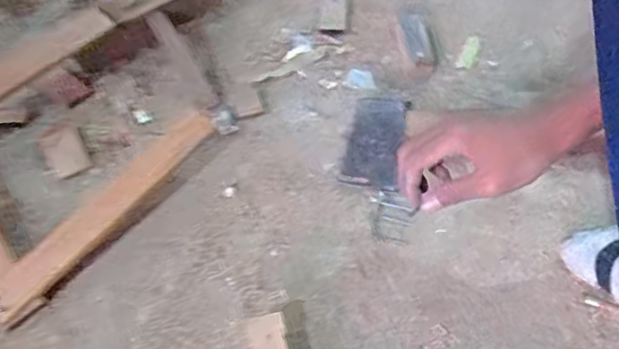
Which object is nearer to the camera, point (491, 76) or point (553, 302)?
point (553, 302)

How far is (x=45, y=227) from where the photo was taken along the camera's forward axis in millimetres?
577

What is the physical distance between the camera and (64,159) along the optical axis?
0.628 metres

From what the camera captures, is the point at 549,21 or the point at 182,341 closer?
the point at 182,341

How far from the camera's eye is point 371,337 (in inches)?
19.42

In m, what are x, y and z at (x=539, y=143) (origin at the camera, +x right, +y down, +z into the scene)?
(0.187, -0.025, 0.431)

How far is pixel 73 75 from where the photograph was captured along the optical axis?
0.688 meters

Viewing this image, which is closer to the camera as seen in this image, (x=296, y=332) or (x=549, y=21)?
(x=296, y=332)

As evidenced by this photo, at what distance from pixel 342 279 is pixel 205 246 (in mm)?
139

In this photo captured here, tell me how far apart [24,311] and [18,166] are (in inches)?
7.24

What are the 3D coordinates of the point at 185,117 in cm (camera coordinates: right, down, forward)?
(-13.8, -6.5, 64.7)

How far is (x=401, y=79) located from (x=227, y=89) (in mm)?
217

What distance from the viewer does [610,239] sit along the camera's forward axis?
512mm

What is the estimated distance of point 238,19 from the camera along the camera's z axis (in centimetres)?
76.2

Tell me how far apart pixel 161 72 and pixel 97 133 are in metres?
0.109

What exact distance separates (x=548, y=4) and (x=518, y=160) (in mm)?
451

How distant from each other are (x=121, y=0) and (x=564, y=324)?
23.13 inches

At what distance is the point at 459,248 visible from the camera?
540 millimetres

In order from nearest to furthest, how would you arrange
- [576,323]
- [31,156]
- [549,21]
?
[576,323]
[31,156]
[549,21]

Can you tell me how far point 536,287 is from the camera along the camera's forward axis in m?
0.509

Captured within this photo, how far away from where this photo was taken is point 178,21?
0.717 metres

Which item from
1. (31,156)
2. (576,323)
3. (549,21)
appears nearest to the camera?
(576,323)

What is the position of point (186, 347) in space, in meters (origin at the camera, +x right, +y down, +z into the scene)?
(-0.102, 0.147, 0.498)
